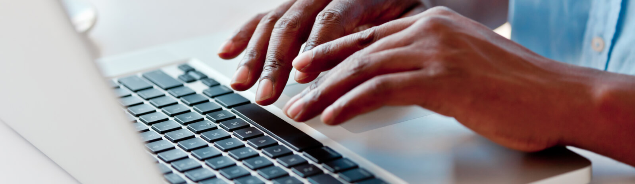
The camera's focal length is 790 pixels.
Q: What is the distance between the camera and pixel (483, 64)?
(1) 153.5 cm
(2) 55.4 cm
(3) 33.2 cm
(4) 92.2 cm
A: 2
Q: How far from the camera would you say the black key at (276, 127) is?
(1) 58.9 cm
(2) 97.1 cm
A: 1
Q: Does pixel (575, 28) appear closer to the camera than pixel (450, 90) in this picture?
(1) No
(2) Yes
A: 1
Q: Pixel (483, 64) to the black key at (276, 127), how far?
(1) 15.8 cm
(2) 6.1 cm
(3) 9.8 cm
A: 1
